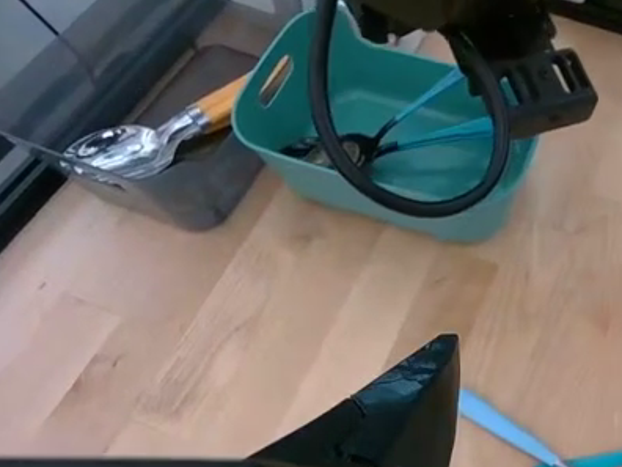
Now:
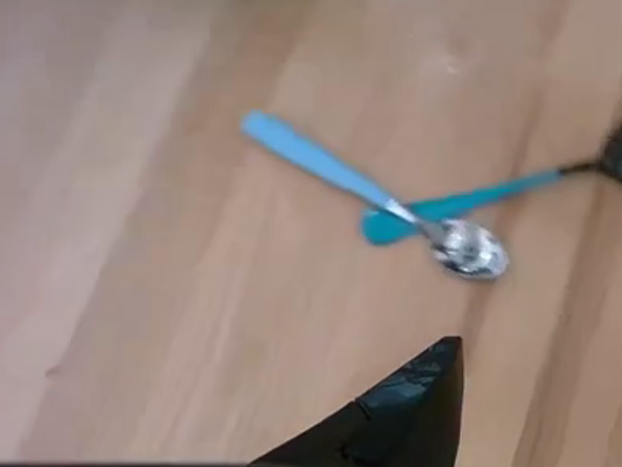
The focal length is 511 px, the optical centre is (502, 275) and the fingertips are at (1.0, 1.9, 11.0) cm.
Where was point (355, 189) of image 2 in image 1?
[525, 447]
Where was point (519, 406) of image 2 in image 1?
out of view
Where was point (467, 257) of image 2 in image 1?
out of view
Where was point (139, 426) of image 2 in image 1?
out of view
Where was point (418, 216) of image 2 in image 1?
out of view
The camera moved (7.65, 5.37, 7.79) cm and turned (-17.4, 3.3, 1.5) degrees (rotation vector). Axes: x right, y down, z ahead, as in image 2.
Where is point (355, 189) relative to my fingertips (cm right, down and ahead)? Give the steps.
Same point in image 1: (525, 447)
Lens distortion: small
Corrected for the turn = (525, 447) rotated by (17.4, -3.3, -1.5) degrees = (497, 285)
Shift in x = 497 − 355 = 142 px
Pixels from centre = 497 − 502 = -5 px
Depth = (focal length × move right − pixels from centre × move ahead) / shift = (511 × 7.65 − (-5) × 7.79) / 142 = (3909.15 − (-38.95)) / 142 = 3948.1 / 142 = 27.8 cm
Right of the camera = (x − centre x) × depth / focal length = (355 − 502) × 27.8 / 511 = -8.0 cm
Down from the camera = (y − centre y) × depth / focal length = (189 − 275) × 27.8 / 511 = -4.7 cm
Offset = (right, down, depth) − fingertips = (-8.0, -4.7, 27.8) − (1.0, 1.9, 11.0) = (-9.0, -6.6, 16.8) cm
Between the fingers? no
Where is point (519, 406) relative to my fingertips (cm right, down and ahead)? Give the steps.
Same point in image 1: out of view, so can't triangulate
Depth ≈ 26.9 cm
Right of the camera = (x − centre x) × depth / focal length = (519 − 502) × 26.9 / 511 = 0.9 cm
Down from the camera = (y − centre y) × depth / focal length = (406 − 275) × 26.9 / 511 = 6.9 cm
Offset = (right, down, depth) − fingertips = (0.9, 6.9, 26.9) − (1.0, 1.9, 11.0) = (-0.1, 5.0, 15.9) cm
Between the fingers? no
